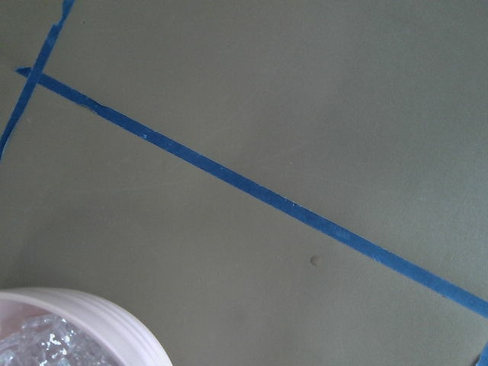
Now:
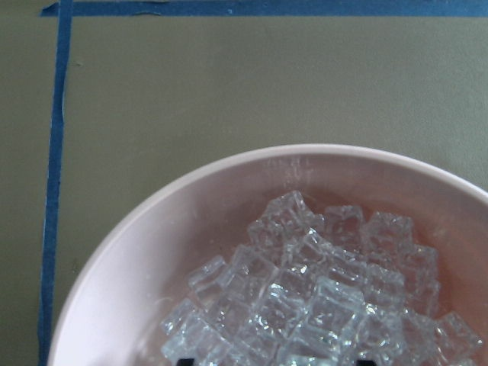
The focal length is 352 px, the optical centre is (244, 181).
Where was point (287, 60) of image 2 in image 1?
[168, 191]
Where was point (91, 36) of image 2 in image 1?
[44, 105]
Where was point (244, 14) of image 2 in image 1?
[153, 143]
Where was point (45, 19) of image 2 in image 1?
[17, 75]
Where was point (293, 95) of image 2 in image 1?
[162, 219]
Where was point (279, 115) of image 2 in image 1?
[146, 228]
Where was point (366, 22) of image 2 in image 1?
[233, 191]
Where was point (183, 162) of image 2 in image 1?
[69, 228]
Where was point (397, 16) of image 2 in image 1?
[256, 198]
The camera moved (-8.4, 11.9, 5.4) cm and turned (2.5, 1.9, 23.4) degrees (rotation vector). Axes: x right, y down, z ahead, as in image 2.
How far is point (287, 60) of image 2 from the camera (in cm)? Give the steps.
In image 1: (168, 191)
Lens distortion: small
Without the rotation = (168, 191) rotated by (-2.5, -1.9, -23.4) degrees = (169, 238)
Disparity in y = 238 - 60 = 178 px
Pixels from centre = 238 - 181 = 57 px
Depth = (focal length * move down - pixels from centre * move ahead) / disparity = (352 * 11.9 - 57 * 5.4) / 178 = (4188.8 - 307.8) / 178 = 3881 / 178 = 21.8 cm
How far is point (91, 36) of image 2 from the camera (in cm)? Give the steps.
In image 1: (44, 105)
Lens distortion: small
Without the rotation = (44, 105) rotated by (-2.5, -1.9, -23.4) degrees = (18, 208)
Disparity in y = 208 - 36 = 172 px
Pixels from centre = 208 - 181 = 27 px
Depth = (focal length * move down - pixels from centre * move ahead) / disparity = (352 * 11.9 - 27 * 5.4) / 172 = (4188.8 - 145.8) / 172 = 4043 / 172 = 23.5 cm
